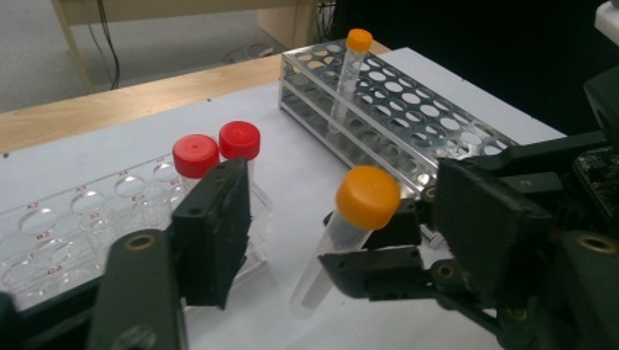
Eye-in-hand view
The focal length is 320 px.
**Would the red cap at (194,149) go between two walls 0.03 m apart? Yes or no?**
Yes

